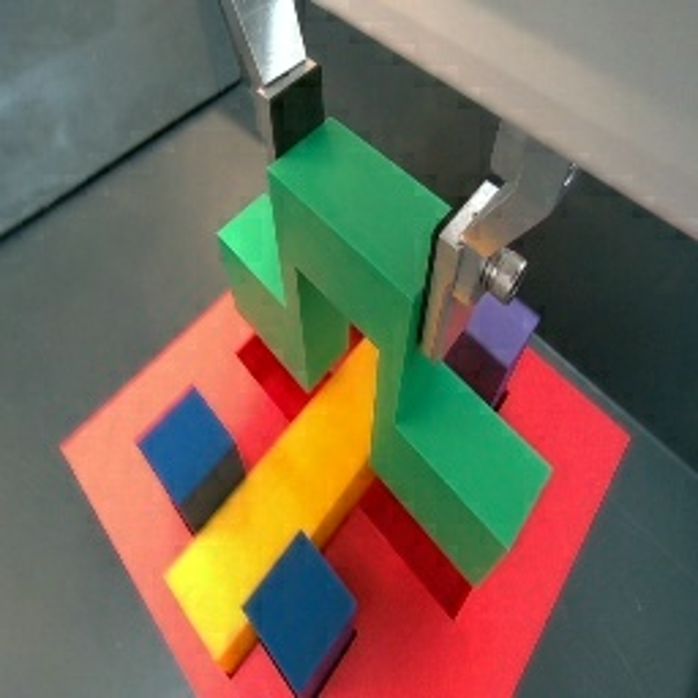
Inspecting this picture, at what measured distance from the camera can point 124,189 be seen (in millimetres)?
401

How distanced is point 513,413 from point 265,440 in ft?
0.477

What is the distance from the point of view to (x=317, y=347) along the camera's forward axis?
0.207 m

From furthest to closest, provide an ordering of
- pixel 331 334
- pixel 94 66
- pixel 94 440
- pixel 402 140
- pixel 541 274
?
pixel 94 66 > pixel 402 140 > pixel 541 274 > pixel 94 440 > pixel 331 334

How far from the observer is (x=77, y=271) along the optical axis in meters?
0.358

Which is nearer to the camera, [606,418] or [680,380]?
[606,418]

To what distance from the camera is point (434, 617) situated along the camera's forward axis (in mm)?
202

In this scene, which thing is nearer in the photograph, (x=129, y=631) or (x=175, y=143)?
(x=129, y=631)

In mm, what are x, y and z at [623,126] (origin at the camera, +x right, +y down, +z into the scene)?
(40, -24, 60)

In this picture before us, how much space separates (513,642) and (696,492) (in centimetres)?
18.9

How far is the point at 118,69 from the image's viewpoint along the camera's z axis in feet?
1.347

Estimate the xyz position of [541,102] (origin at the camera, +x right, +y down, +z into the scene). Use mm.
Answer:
(31, -29, 66)

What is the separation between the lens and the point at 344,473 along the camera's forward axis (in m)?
0.203

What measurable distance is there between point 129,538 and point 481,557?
0.170m

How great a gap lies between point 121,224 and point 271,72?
0.301 m

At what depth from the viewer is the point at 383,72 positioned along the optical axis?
0.338 meters

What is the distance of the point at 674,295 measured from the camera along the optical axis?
0.850ft

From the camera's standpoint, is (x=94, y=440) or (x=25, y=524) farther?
(x=25, y=524)

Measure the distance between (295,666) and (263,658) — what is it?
0.197 feet

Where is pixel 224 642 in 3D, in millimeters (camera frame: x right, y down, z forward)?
(-47, 90, 172)

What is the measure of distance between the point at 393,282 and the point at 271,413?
0.467 ft

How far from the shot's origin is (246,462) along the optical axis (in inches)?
9.20

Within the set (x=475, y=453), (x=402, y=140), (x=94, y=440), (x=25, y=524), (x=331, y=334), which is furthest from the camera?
(x=402, y=140)
